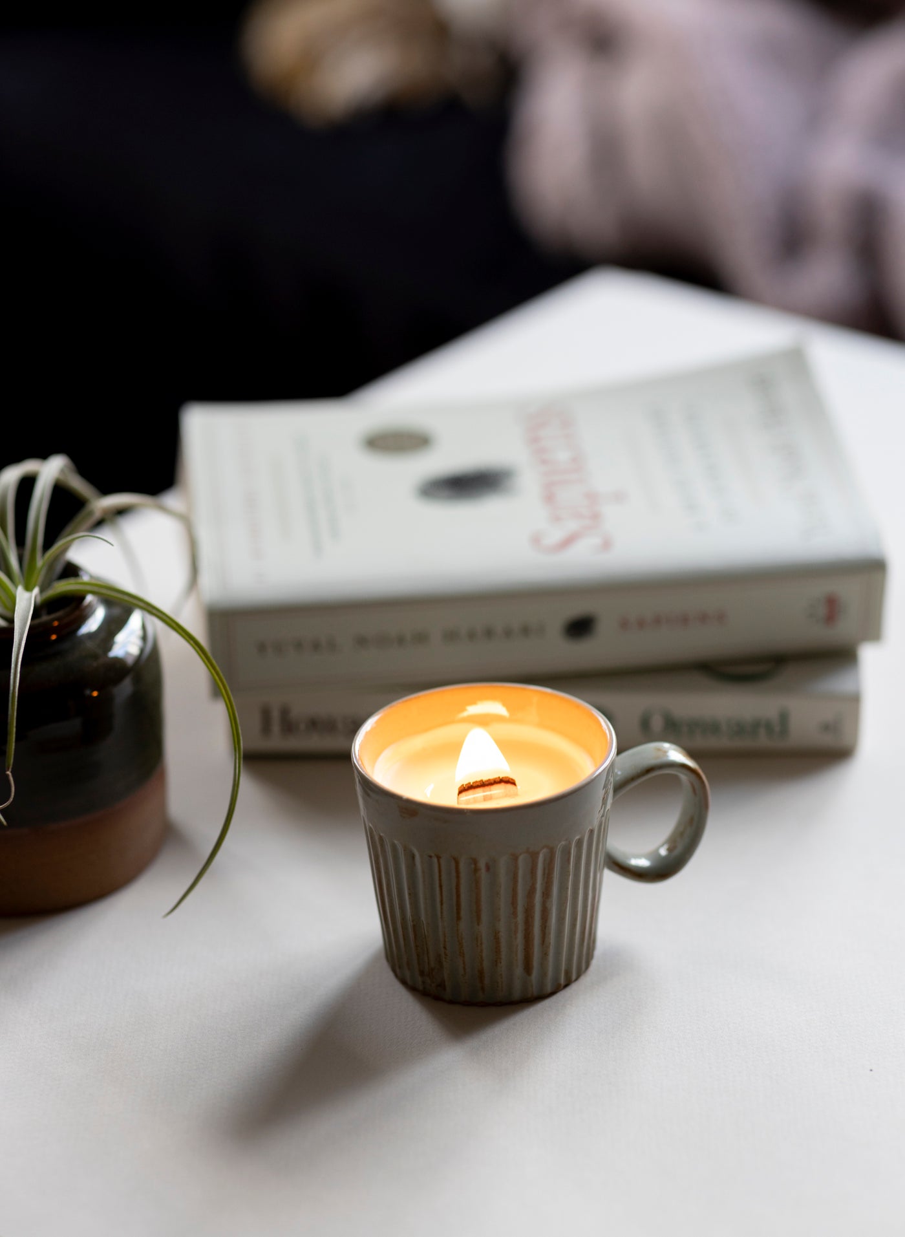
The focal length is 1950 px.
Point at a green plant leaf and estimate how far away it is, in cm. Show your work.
Position in the image: (212, 670)
Edges: (112, 584), (229, 826)
Apparent span = √((229 - 112)² + (826 - 584)²) = 269 px
Actual span ≈ 7.7 cm
Depth = focal length · actual span / apparent span = 1950 · 7.7 / 269 = 55.8 cm
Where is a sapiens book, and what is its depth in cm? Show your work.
Position in the image: (529, 533)
Edges: (198, 543), (871, 518)
Apparent span = √((871 - 198)² + (543 - 518)²) = 673 px
Actual span ≈ 24.5 cm
Depth = focal length · actual span / apparent span = 1950 · 24.5 / 673 = 71.0 cm
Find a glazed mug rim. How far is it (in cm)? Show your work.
Position in the image: (503, 806)
Edges: (353, 756), (615, 746)
Apparent span = √((615 - 353)² + (756 - 746)²) = 262 px
Actual span ≈ 7.4 cm
Depth = focal length · actual span / apparent span = 1950 · 7.4 / 262 = 55.1 cm
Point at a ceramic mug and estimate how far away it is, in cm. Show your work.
Position in the image: (509, 857)
Edges: (382, 926), (693, 761)
Apparent span = √((693 - 382)² + (926 - 761)²) = 352 px
Actual span ≈ 10.2 cm
Depth = focal length · actual span / apparent span = 1950 · 10.2 / 352 = 56.5 cm
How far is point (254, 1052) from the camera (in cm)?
56.9
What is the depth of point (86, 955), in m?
0.61
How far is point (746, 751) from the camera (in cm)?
70.0
